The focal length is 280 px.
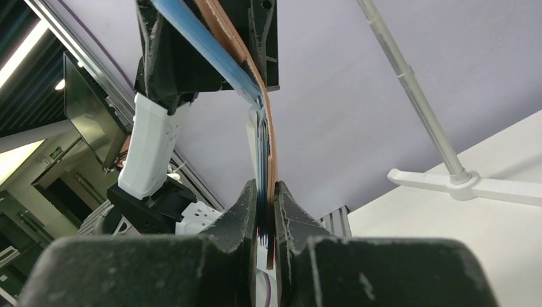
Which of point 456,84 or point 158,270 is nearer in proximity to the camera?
point 158,270

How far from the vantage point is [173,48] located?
21.9 cm

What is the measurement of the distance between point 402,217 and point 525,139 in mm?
268

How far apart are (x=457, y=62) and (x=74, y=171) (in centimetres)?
505.3

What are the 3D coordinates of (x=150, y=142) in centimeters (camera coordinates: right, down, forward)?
(-16.4, -1.7, 38.0)

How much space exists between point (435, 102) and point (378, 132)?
0.452 feet

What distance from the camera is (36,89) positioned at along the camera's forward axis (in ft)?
10.769

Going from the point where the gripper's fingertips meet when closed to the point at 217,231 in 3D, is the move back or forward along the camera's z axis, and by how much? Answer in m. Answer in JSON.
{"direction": "back", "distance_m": 0.068}

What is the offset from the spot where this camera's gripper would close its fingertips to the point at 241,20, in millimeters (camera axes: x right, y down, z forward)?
(-21, -125, 72)

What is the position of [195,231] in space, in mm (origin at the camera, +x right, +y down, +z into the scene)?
(-117, 121, 435)

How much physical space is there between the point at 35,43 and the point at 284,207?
3.701 meters

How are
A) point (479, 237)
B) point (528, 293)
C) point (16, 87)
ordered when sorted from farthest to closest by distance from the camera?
1. point (16, 87)
2. point (479, 237)
3. point (528, 293)

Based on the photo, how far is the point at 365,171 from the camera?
0.705 meters

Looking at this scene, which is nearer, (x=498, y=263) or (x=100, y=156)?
(x=498, y=263)

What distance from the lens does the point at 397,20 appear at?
22.59 inches

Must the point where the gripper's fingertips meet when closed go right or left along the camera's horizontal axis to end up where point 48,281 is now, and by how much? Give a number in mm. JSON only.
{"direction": "left", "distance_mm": 24}

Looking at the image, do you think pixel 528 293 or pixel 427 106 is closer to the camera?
pixel 528 293

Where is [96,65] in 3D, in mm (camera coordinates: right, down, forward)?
(-433, -222, 684)

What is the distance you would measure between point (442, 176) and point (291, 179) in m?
0.347

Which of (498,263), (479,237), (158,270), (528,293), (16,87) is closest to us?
(158,270)

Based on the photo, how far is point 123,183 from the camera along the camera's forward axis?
42.5 centimetres

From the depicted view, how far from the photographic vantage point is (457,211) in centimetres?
48.8

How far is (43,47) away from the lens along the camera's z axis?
112.45 inches

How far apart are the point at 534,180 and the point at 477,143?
8.52 inches

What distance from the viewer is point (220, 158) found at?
747 mm

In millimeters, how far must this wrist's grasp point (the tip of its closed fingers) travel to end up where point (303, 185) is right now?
607

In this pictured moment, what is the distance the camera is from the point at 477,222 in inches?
17.46
